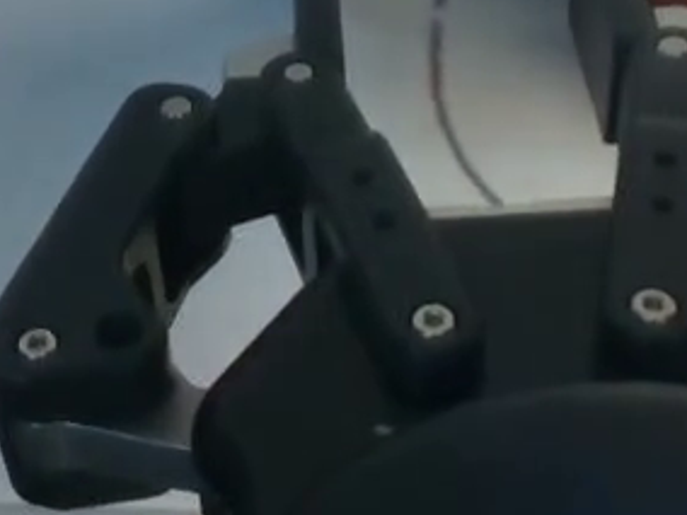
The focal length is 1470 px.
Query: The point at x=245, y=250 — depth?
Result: about 12.8 in
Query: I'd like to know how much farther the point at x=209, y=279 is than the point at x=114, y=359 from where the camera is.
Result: about 7.1 in
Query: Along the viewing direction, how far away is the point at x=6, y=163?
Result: about 12.0 in
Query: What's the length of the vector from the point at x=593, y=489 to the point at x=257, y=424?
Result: about 1.5 in
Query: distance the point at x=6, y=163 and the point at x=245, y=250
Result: about 2.2 in
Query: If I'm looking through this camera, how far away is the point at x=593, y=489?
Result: about 4.5 in
